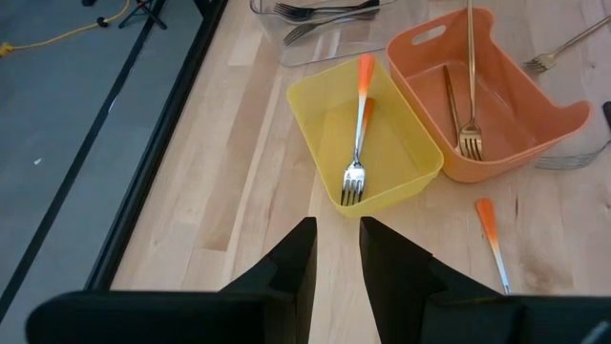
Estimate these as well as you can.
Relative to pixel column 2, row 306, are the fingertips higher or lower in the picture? Higher
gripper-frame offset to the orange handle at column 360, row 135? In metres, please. 0.055 m to the right, 0.031 m down, 0.289 m forward
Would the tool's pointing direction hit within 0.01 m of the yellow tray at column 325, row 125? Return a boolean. False
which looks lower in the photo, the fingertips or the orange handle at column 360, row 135 The fingertips
